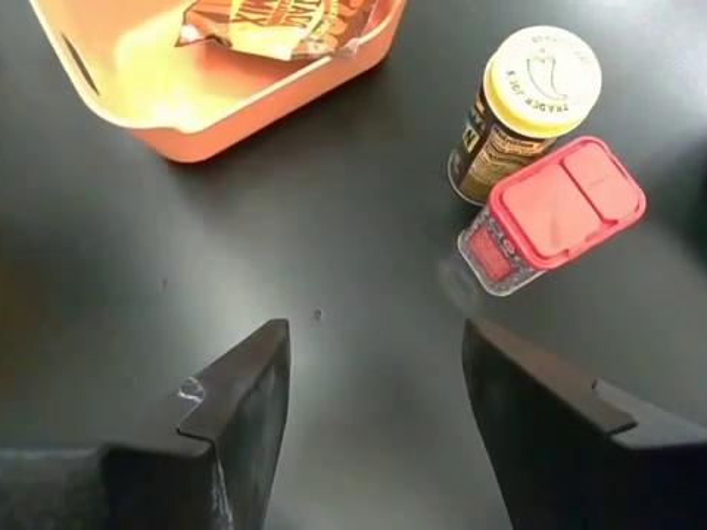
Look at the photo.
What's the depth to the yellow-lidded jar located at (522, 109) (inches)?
About 8.1 in from the camera.
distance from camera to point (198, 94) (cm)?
I'd estimate 32.5 cm.
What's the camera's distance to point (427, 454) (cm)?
The camera is 27.5 cm from point (427, 454).
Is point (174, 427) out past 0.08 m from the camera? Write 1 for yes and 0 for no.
0
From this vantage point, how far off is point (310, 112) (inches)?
The camera is 12.8 in from point (310, 112).
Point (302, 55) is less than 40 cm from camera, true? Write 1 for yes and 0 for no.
1
